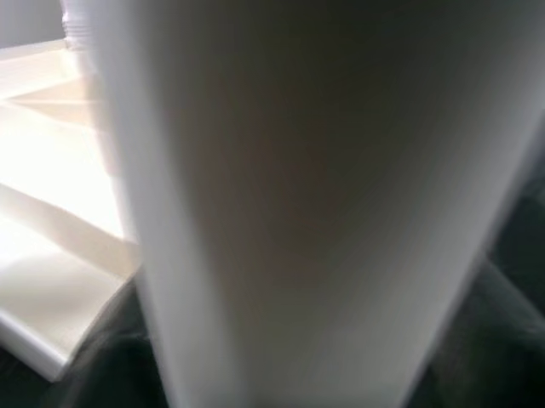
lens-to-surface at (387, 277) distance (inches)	2.2
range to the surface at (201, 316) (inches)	2.5
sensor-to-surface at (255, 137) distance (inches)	1.9
